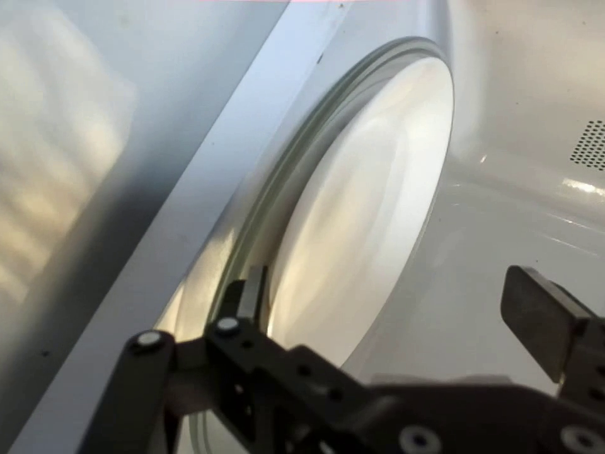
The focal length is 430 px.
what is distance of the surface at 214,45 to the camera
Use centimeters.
17.8 cm
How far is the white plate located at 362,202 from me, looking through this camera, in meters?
0.240 m
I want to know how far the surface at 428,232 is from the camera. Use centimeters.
40.2 cm
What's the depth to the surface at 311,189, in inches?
7.0 in
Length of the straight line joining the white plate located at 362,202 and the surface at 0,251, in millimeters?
167 mm
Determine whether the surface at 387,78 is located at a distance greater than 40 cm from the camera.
No
